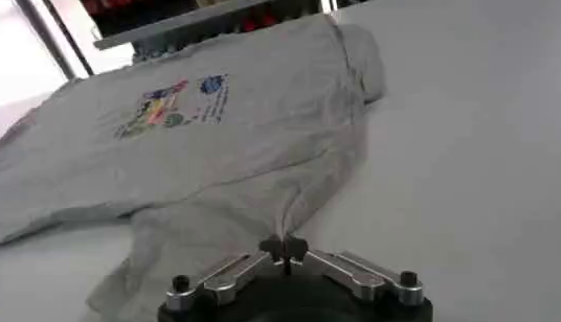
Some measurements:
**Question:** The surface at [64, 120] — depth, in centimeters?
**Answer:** about 54.5cm

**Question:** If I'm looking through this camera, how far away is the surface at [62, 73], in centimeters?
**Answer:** about 213.7cm

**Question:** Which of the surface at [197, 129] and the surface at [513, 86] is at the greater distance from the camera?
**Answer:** the surface at [197, 129]

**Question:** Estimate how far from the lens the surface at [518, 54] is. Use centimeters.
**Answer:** about 34.7cm

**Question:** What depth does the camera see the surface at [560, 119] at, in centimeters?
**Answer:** about 26.5cm

